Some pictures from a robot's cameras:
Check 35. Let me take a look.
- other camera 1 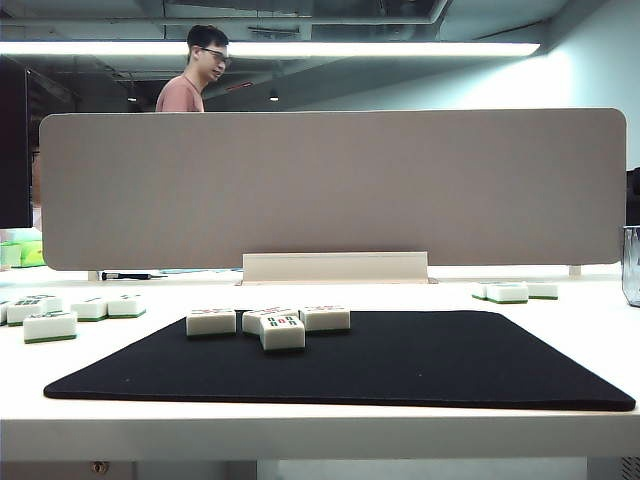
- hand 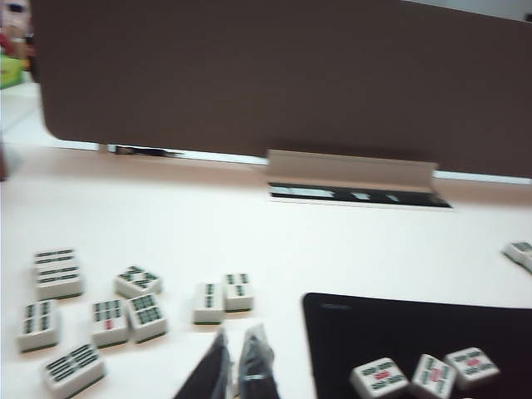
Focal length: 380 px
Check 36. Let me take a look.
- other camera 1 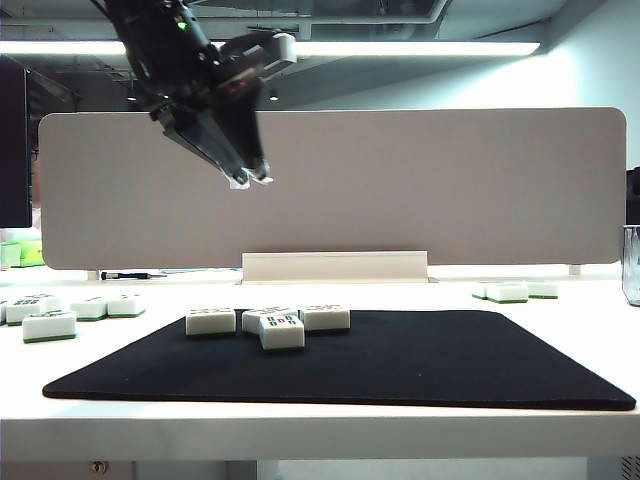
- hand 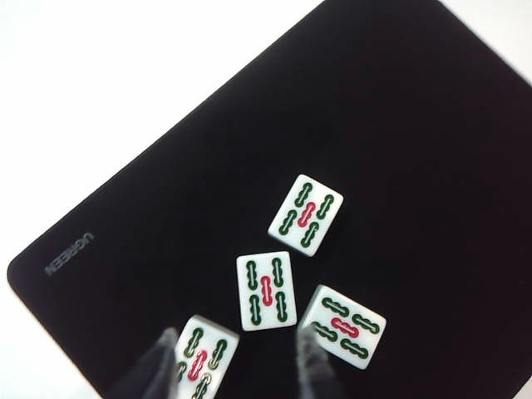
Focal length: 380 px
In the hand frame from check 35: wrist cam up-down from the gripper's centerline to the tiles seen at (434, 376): Down: 257 mm.
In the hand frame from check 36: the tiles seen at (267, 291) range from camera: 232 mm.
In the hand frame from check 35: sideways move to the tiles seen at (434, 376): Right: 168 mm.
